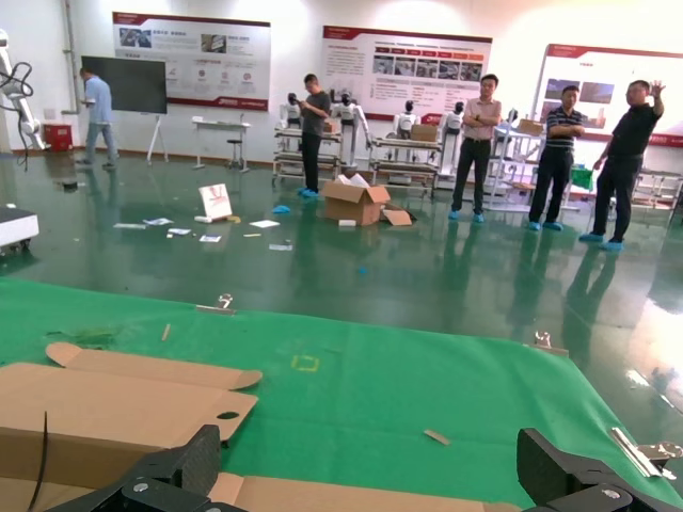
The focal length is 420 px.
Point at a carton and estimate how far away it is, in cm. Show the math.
Pixel: (349, 202)
Edge pixels: (326, 200), (380, 206)
Span in the image = sqrt((380 - 326)^2 + (206 - 200)^2) = 54 px
Actual span: about 56.1 cm
Distance = focal length * actual span / span in the image = 420 * 56.1 / 54 = 436.3 cm
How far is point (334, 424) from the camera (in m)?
0.512
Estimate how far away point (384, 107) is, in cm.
517.1
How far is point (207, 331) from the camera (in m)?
0.701
